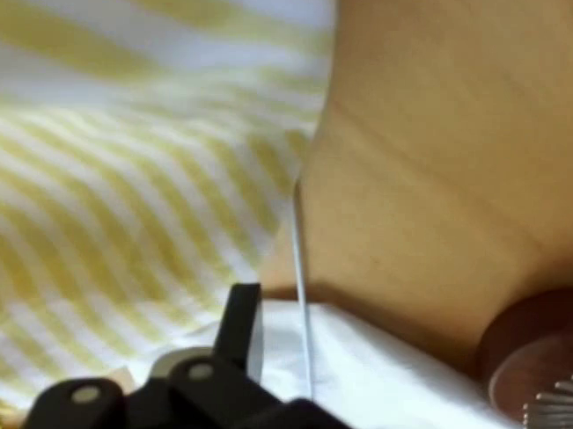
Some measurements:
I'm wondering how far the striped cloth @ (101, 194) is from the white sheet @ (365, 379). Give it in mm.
115mm
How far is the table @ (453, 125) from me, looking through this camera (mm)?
161mm
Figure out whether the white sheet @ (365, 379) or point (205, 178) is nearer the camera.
Point (205, 178)
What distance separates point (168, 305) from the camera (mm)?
163mm
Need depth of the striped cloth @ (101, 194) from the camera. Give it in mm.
151mm
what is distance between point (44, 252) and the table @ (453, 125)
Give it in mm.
104mm
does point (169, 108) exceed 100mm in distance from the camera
Yes
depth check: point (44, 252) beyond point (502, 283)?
No
